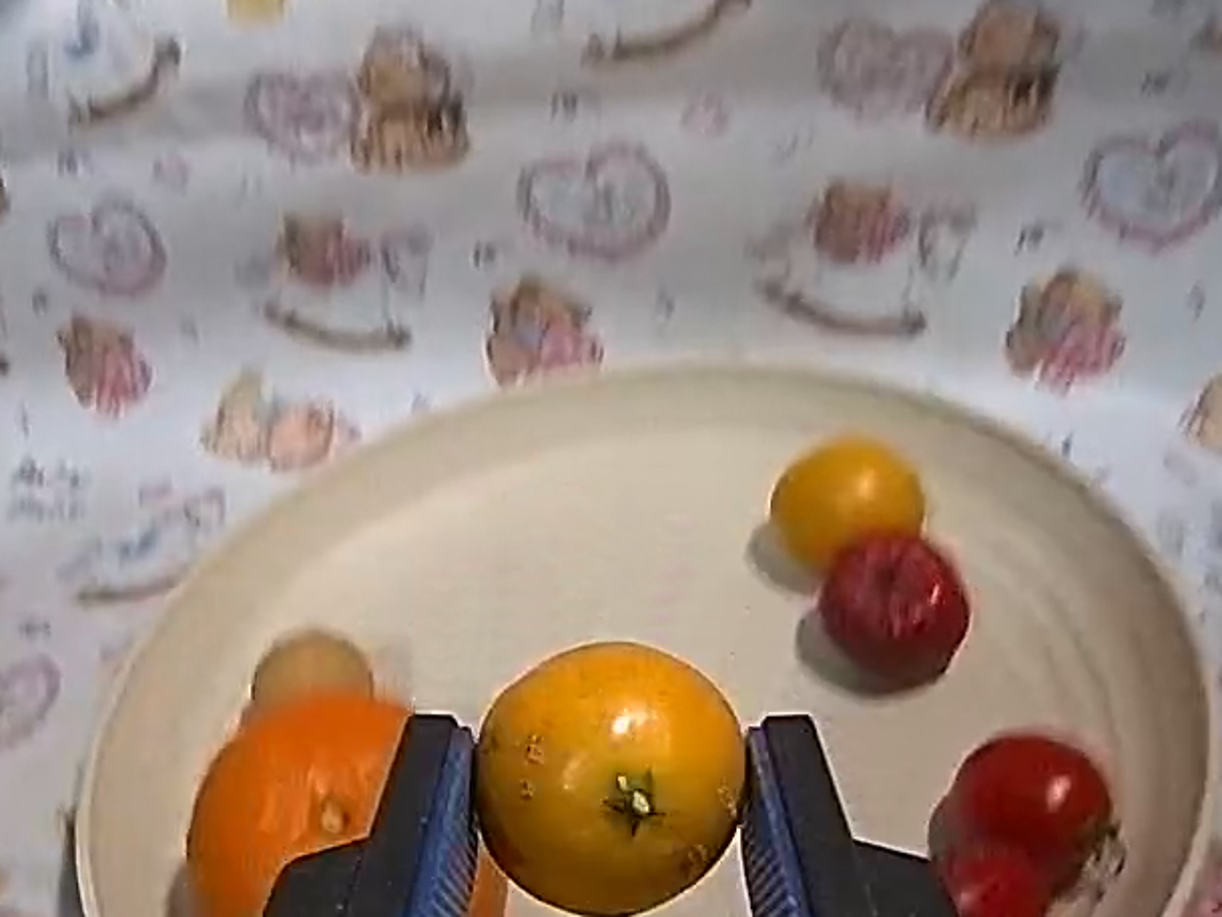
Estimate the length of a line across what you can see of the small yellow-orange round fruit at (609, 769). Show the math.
Physical size ≈ 2.7 cm
Edge pixels: (609, 643), (609, 915)
Apparent size = 915 - 643 = 272 px
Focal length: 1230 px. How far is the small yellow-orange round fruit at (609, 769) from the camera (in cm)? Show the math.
Distance from the camera = focal length * physical size / apparent size = 1230 * 2.7 / 272 = 12.2 cm
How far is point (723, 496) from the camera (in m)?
0.27
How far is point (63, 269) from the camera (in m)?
0.31
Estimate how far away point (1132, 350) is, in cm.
28.6
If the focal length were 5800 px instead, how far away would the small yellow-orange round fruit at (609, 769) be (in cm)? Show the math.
Distance from the camera = focal length * physical size / apparent size = 5800 * 2.7 / 272 = 57.6 cm
